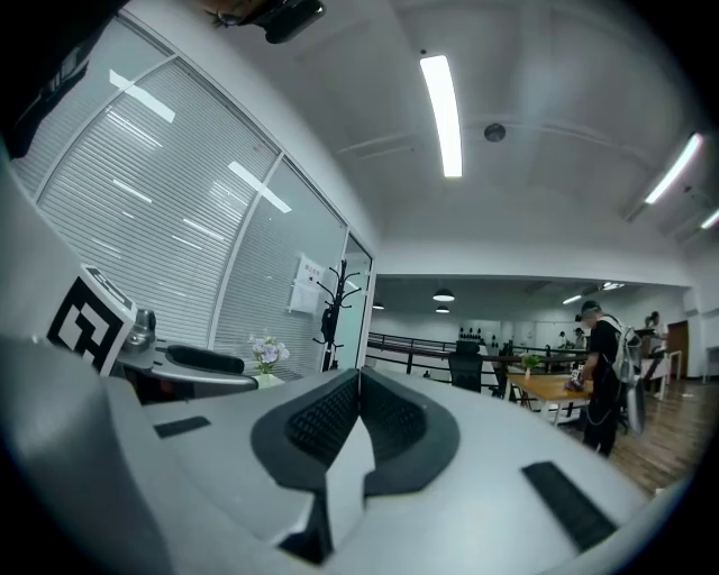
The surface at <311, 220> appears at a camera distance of 1.44 m.
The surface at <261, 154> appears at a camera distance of 0.91 m.
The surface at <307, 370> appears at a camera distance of 1.42 m.
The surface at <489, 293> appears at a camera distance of 5.14 m.
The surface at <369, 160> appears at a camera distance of 2.21 m.
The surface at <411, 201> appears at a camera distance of 2.92 m.
